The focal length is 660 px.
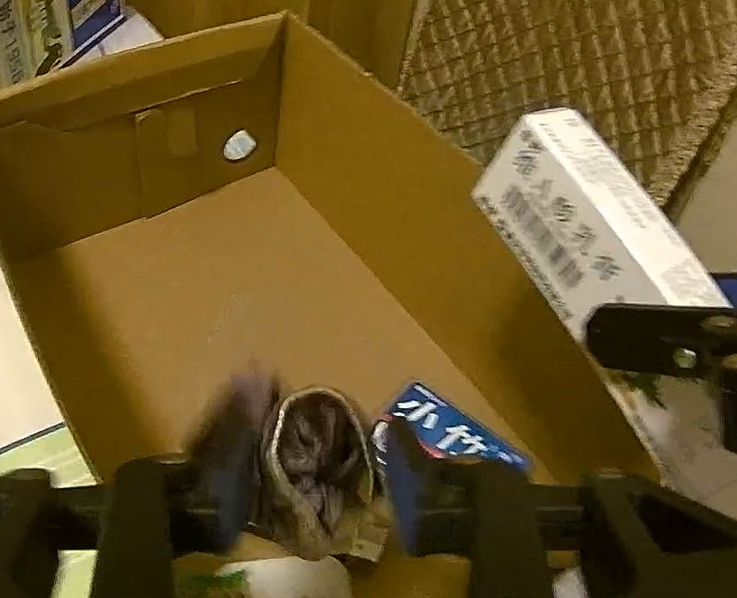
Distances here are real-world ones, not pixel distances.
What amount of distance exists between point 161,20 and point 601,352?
2.191 ft

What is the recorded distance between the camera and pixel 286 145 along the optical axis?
45.4 cm

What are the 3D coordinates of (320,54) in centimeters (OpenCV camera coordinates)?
(-2.7, -14.5, 37.3)

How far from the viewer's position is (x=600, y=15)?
64.0 centimetres

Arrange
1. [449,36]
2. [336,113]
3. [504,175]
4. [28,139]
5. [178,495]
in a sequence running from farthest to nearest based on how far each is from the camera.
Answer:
[449,36] → [336,113] → [28,139] → [504,175] → [178,495]

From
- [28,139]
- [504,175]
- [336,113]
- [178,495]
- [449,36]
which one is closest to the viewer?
[178,495]

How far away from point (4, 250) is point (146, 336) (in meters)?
0.11

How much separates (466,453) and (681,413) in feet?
0.53

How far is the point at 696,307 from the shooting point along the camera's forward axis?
0.16m

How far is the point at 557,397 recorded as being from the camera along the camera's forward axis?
1.072 ft

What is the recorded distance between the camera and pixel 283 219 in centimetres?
44.8

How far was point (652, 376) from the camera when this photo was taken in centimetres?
17.1

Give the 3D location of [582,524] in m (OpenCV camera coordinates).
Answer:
(0.032, 0.034, 0.091)

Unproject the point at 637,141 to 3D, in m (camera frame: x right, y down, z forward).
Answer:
(0.293, -0.167, 0.655)

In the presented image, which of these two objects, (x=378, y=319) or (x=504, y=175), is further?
(x=378, y=319)

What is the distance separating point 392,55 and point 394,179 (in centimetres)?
69.8

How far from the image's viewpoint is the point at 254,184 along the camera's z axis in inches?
18.34

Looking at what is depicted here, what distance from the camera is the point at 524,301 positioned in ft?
1.05

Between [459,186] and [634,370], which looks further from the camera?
[459,186]

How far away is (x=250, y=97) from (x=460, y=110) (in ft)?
1.59

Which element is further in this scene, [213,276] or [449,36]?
[449,36]

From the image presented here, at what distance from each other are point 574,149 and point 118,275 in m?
0.30

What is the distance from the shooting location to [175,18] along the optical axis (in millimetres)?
688
